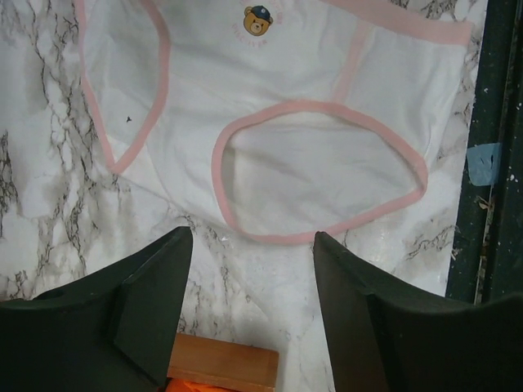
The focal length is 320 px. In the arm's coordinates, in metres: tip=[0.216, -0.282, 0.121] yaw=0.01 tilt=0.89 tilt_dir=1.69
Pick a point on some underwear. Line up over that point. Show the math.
Underwear: pixel (286, 120)
Going straight down, the gripper lands at: (273, 224)
Gap right in the picture ≈ 0.011 m
Gap up in the picture ≈ 0.080 m
Picture right, in the arm's axes = (cos(yaw), sin(yaw)) = (cos(0.01), sin(0.01)) = (1.000, 0.010)
Picture up, in the arm's axes = (-sin(yaw), cos(yaw)) = (-0.010, 1.000)
Move = gap right · picture right + gap up · picture up = 0.011 · (1.000, 0.010) + 0.080 · (-0.010, 1.000) = (0.010, 0.080) m
Goal = tip + move = (0.216, -0.282) + (0.010, 0.080) = (0.226, -0.202) m
Distance to move = √(0.010² + 0.080²) = 0.081 m
Lined up before the move (within 0.02 m)? 0.081 ≥ 0.02, so no
